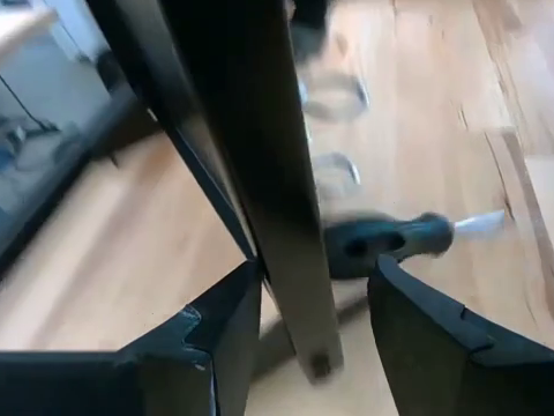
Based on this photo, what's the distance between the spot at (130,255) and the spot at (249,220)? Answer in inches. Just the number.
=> 9.1
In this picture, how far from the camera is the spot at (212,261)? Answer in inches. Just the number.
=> 10.3
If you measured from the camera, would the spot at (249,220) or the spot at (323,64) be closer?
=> spot at (249,220)
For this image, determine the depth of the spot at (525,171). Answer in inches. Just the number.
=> 10.4
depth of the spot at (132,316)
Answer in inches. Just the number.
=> 9.6
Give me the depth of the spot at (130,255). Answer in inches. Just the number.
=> 11.1
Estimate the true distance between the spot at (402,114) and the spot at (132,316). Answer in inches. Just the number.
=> 10.9
